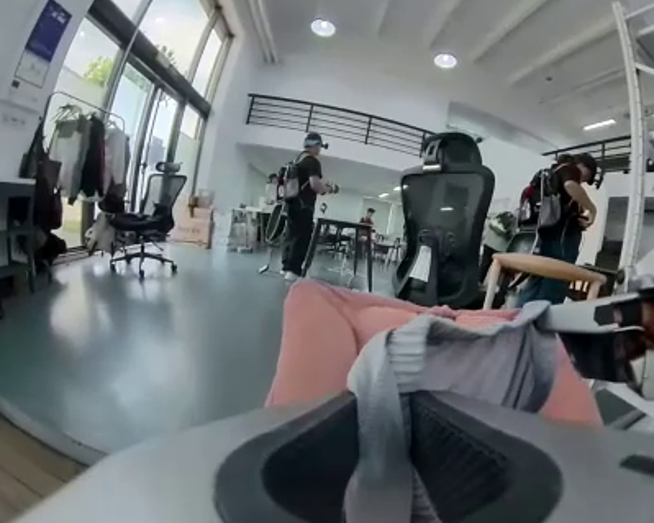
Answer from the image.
[request] Could you estimate how far the black office chair located at 446,218 is from the camera?
[reply] 1.00 m
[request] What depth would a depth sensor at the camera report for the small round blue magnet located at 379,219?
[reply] This photo doesn't show any small round blue magnet.
